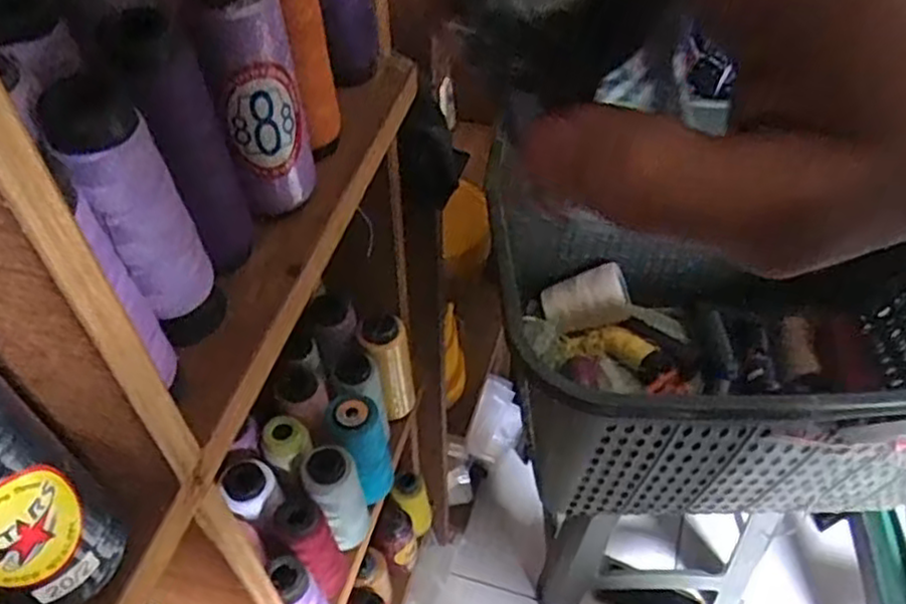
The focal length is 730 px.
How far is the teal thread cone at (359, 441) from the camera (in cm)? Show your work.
Opposite edges: (333, 400), (386, 497)
Actual span: about 9.3 cm
Apparent span = sqrt((386 - 333)^2 + (497 - 400)^2) = 111 px
Distance from the camera = focal length * actual span / apparent span = 730 * 9.3 / 111 = 61.2 cm
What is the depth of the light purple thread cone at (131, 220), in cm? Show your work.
Opposite edges: (57, 78), (216, 329)
Actual span: about 12.3 cm
Apparent span = sqrt((216 - 57)^2 + (329 - 78)^2) = 297 px
Distance from the camera = focal length * actual span / apparent span = 730 * 12.3 / 297 = 30.2 cm
